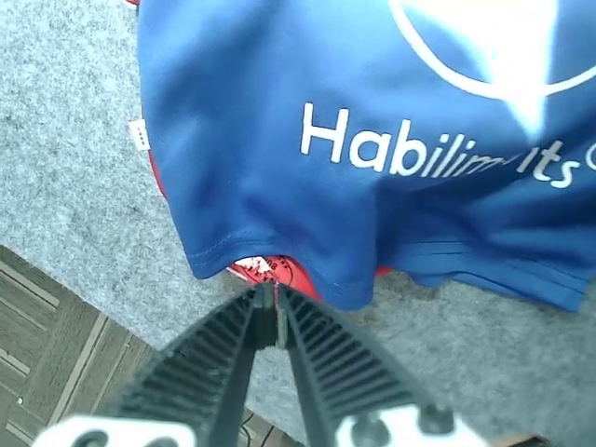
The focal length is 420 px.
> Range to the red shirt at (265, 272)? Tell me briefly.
It's 23.4 centimeters away.
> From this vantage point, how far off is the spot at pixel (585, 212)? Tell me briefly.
About 20.3 centimeters from the camera.
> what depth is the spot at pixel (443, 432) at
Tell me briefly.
The depth is 7.2 centimeters.
